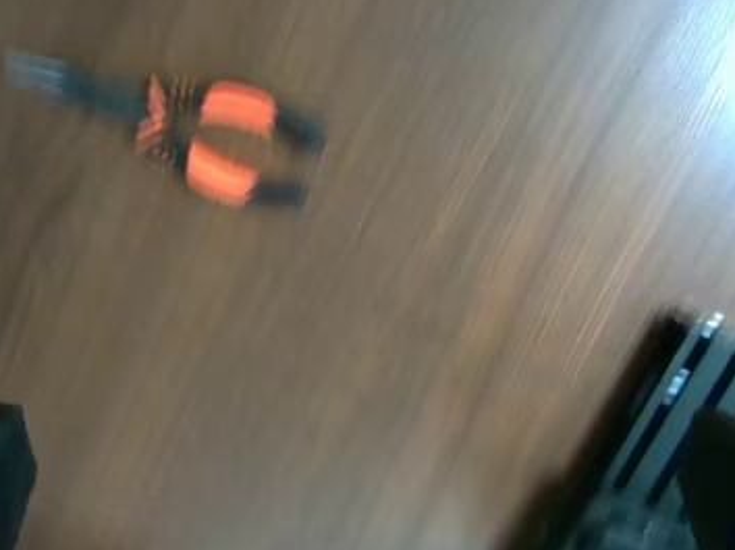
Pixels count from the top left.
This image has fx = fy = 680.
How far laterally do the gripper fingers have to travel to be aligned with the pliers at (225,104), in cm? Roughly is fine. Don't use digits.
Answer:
left by seven centimetres
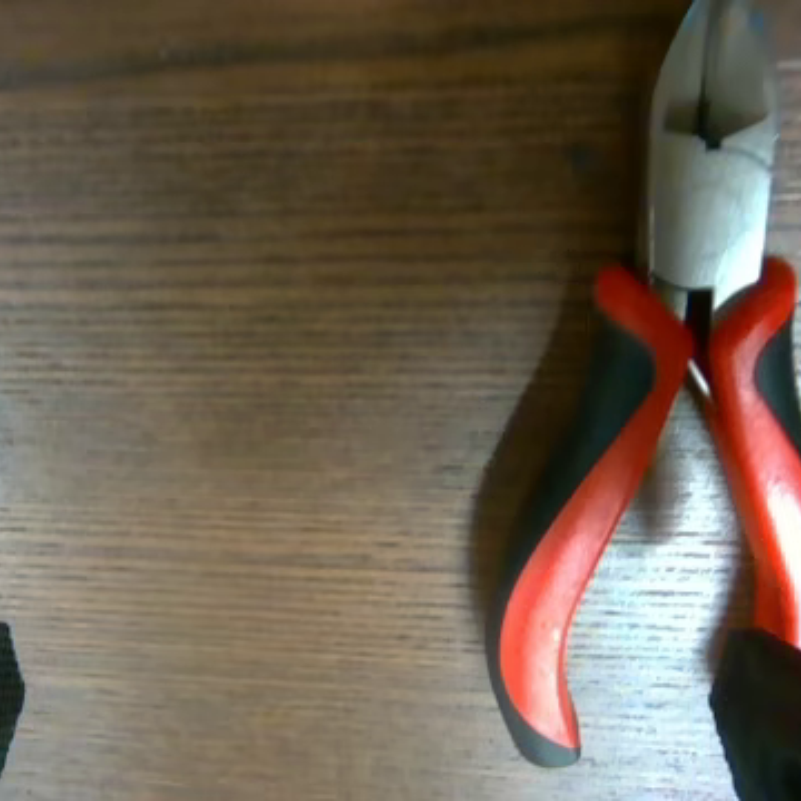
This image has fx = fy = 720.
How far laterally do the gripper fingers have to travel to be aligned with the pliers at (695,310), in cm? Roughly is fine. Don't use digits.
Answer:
right by four centimetres
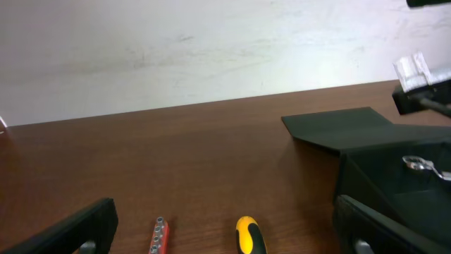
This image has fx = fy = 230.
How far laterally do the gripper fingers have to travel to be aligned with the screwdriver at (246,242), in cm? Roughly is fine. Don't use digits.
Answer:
right by two centimetres
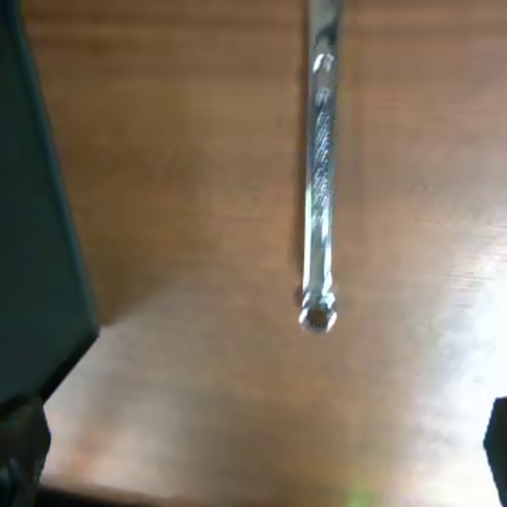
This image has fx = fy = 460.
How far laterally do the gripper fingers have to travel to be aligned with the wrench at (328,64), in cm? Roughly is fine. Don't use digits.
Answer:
right by two centimetres
